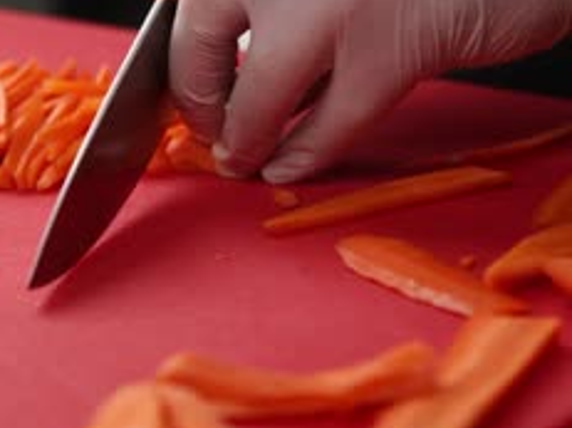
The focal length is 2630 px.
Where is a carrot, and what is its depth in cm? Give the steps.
Position in the image: (303, 387)
Edges: (159, 379), (432, 377)
Size in the image = sqrt((432 - 159)^2 + (379 - 377)^2) = 273 px
True size ≈ 6.5 cm
Distance from the camera = focal length * true size / size in the image = 2630 * 6.5 / 273 = 62.6 cm
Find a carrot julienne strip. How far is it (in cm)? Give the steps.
Position in the image: (387, 199)
Edges: (263, 226), (503, 171)
Size in the image = sqrt((503 - 263)^2 + (226 - 171)^2) = 246 px
True size ≈ 7.2 cm
Distance from the camera = focal length * true size / size in the image = 2630 * 7.2 / 246 = 77.0 cm
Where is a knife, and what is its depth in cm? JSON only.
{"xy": [122, 122], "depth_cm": 76.7}
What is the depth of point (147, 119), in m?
0.790
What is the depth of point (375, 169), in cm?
80.9
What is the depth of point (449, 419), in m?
0.619
